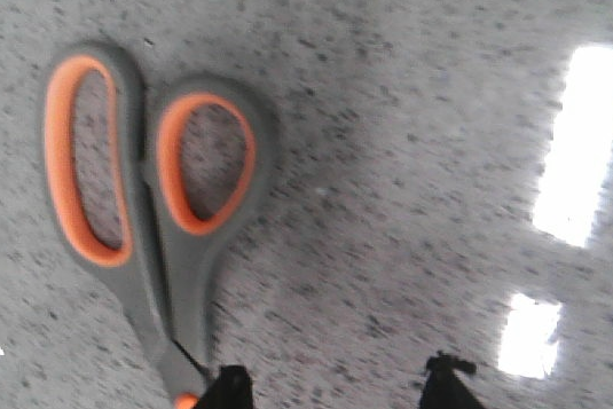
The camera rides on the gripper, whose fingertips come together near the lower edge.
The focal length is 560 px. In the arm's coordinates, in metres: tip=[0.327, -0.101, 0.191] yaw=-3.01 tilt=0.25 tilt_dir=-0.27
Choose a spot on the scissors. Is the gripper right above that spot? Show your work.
Scissors: pixel (159, 270)
Where the gripper would land: (381, 298)
Gap right in the image: about -0.073 m
Gap up in the image: about 0.004 m
Image right, in the arm's axes = (cos(yaw), sin(yaw)) = (cos(-3.01), sin(-3.01)) = (-0.991, -0.131)
Image up, in the arm's axes = (-sin(yaw), cos(yaw)) = (0.131, -0.991)
Move = gap right * image right + gap up * image up = -0.073 * (-0.991, -0.131) + 0.004 * (0.131, -0.991) = (0.073, 0.006) m
Target = tip + move = (0.327, -0.101) + (0.073, 0.006) = (0.400, -0.095) m
Distance to move = sqrt(0.073^2 + 0.006^2) = 0.073 m
Lined up (within 0.02 m)? 0.073 >= 0.02, so no
